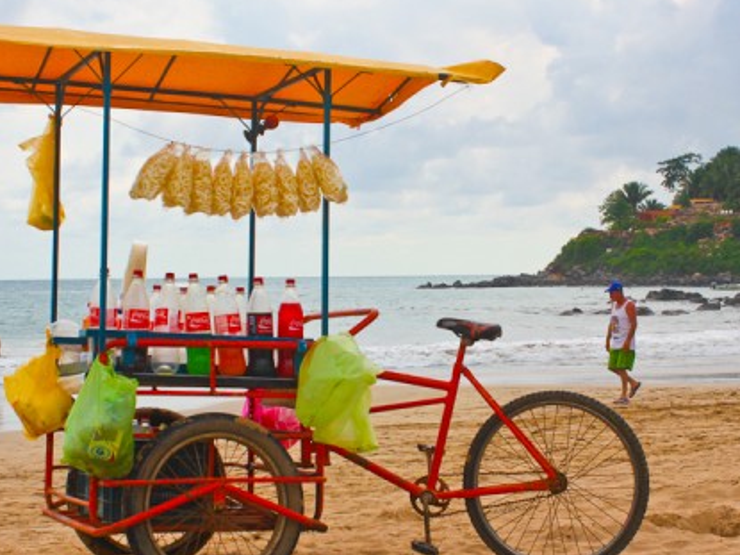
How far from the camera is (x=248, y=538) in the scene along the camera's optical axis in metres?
5.04

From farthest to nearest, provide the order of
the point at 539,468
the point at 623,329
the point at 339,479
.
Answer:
1. the point at 623,329
2. the point at 339,479
3. the point at 539,468

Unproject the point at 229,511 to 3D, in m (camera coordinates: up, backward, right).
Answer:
(-0.99, -4.64, -0.60)

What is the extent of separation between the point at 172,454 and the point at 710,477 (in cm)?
451

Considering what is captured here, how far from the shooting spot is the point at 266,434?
15.0 feet

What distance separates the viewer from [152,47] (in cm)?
447

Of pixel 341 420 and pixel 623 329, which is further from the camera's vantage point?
pixel 623 329

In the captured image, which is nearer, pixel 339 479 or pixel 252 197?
pixel 252 197

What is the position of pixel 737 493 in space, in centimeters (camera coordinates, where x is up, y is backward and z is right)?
(-137, -695, 233)

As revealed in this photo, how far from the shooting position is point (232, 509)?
4664 mm

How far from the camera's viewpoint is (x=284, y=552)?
459 centimetres

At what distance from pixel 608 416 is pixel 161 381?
2049mm

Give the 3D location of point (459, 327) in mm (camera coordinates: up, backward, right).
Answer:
(-232, -5090, 414)

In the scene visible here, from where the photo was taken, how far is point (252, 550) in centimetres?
537

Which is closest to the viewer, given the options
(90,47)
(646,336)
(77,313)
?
(90,47)

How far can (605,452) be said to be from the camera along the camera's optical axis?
5.59 meters

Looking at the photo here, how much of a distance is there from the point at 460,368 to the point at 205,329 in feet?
3.87

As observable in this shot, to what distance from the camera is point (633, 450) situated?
508 cm

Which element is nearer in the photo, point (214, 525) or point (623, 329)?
point (214, 525)

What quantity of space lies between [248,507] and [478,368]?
17275mm

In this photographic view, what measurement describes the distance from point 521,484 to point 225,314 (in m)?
1.55

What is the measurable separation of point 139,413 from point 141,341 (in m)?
0.64

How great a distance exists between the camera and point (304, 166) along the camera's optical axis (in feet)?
16.5
